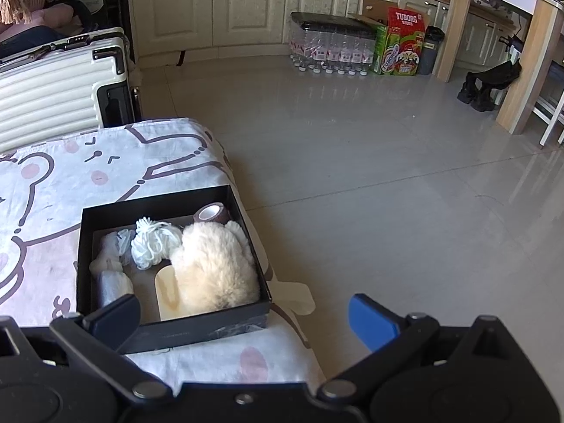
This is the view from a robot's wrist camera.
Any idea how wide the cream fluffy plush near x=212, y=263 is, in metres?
0.089
